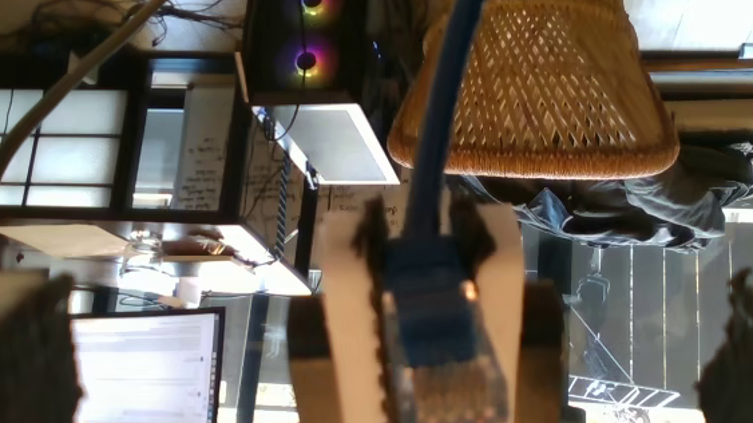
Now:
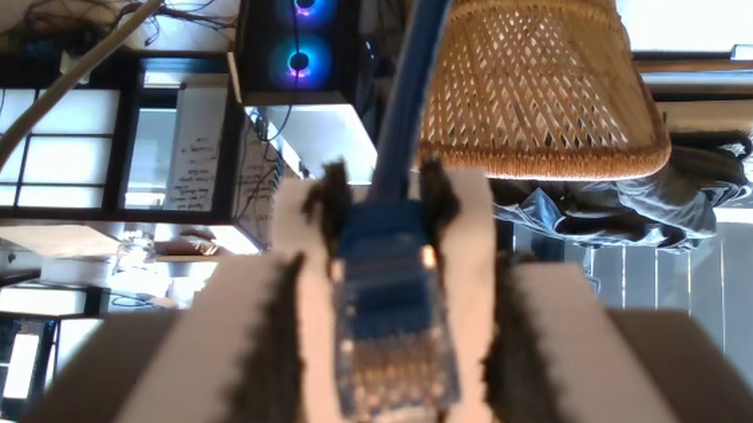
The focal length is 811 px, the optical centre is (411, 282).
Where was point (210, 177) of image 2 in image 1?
[217, 177]
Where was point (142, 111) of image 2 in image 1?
[149, 112]
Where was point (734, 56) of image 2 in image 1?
[743, 55]
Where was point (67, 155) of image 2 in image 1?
[75, 156]
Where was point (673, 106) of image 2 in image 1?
[681, 105]
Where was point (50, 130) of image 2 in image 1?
[58, 130]
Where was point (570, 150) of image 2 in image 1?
[578, 149]
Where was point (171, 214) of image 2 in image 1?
[179, 214]
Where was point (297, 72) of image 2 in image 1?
[304, 72]
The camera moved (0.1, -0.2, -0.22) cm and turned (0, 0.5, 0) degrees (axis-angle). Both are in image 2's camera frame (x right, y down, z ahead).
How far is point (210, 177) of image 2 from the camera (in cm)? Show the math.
Match in image 1: (217, 177)
Lens distortion: small
Corrected for the turn = (217, 177) rotated by (0, -0.5, 0) degrees = (210, 177)
Shift in x = 210 - 210 = 0 px, too small to triangulate
Depth by eye ~ 248.3 cm
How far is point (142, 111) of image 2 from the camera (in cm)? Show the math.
Match in image 1: (149, 112)
Lens distortion: small
Corrected for the turn = (149, 112) rotated by (0, -0.5, 0) degrees = (141, 112)
Shift in x = 141 - 142 = -1 px, too small to triangulate
Depth by eye ~ 266.1 cm
